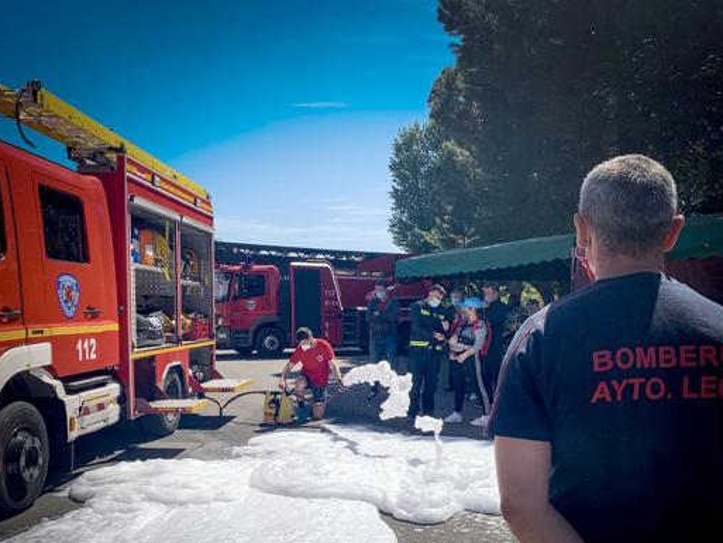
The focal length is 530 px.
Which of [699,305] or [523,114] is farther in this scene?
[523,114]

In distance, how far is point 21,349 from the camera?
4.21m

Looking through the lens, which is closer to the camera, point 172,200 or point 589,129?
point 172,200

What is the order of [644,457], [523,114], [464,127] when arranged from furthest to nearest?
[464,127]
[523,114]
[644,457]

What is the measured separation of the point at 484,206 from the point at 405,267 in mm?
7402

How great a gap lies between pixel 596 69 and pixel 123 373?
12.3m

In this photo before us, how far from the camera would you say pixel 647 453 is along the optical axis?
1192 mm

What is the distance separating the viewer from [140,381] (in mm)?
6542

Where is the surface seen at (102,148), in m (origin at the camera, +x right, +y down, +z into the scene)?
(-2.82, -1.33, 5.80)

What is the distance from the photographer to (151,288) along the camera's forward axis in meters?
7.21

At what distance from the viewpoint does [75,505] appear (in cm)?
455

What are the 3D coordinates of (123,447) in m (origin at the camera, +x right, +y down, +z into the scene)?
(-2.91, 2.16, 6.52)

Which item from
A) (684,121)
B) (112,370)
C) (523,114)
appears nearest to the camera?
(112,370)

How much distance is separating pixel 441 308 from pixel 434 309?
0.53 ft

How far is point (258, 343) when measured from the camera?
646 inches

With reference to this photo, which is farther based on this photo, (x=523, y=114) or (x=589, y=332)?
(x=523, y=114)

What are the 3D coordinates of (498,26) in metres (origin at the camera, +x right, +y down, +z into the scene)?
(3.92, -7.02, 15.21)

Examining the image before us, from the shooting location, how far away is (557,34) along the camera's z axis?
43.3 feet

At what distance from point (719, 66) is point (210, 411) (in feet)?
40.7

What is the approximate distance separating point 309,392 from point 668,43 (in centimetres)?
1016

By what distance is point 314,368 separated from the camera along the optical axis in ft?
26.7

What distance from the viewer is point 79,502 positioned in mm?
4615

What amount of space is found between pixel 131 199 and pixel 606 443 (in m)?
5.81
